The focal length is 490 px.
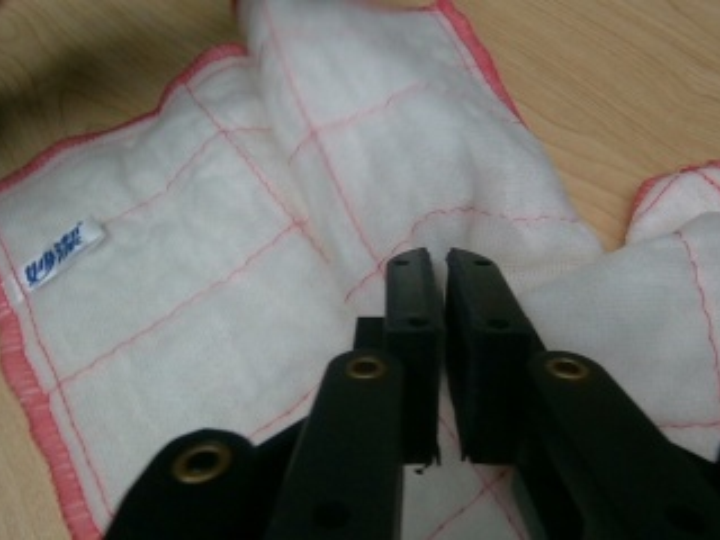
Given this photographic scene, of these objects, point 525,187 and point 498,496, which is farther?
point 525,187

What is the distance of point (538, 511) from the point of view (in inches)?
2.57

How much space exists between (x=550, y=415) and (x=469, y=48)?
0.583 feet

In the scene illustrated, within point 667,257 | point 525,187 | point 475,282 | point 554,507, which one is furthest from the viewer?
point 525,187

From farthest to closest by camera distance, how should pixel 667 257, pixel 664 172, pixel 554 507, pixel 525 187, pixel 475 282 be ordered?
pixel 664 172
pixel 525 187
pixel 667 257
pixel 475 282
pixel 554 507

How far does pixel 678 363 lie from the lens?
104mm

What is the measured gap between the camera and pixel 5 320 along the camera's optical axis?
157 millimetres

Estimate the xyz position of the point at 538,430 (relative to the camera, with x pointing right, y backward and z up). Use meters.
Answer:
(0.025, -0.066, -0.022)

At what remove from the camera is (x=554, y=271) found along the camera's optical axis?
0.13 m

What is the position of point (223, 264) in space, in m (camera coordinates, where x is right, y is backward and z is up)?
(-0.044, -0.160, 0.002)

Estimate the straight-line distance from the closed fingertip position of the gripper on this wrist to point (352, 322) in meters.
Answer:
0.03

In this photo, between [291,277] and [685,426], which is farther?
[291,277]

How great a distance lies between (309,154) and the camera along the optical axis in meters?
0.16

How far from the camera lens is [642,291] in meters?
0.11

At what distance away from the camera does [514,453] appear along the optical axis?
7.7cm

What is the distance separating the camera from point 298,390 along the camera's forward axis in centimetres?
13.6

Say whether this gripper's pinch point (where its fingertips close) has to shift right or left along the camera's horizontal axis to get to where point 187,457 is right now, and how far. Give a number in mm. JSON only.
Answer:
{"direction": "left", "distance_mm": 37}

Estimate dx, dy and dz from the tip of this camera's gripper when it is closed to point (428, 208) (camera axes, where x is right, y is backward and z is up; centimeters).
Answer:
(0.3, -1.9, 2.5)

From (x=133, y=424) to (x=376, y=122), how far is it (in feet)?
0.36

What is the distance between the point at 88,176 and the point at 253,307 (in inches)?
3.48

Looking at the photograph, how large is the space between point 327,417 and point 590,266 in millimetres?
88

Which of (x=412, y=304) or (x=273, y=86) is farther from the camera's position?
(x=273, y=86)

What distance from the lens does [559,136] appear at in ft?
0.57

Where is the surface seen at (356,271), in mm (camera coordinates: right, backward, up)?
(-1, -129, 0)

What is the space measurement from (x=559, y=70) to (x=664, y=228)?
84 millimetres

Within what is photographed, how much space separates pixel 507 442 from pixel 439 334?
0.068 ft

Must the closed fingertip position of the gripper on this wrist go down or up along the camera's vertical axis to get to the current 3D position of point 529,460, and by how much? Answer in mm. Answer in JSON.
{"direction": "down", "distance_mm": 20}
